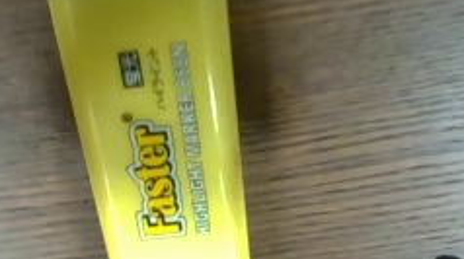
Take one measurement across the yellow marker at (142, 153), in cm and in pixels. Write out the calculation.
Physical span ≈ 2.4 cm
Opposite edges: (86, 159), (239, 145)
Span in pixels = √((239 − 86)² + (159 − 145)²) = 154 px
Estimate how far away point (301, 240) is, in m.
0.12
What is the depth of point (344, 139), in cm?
11.5
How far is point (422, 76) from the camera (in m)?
0.11
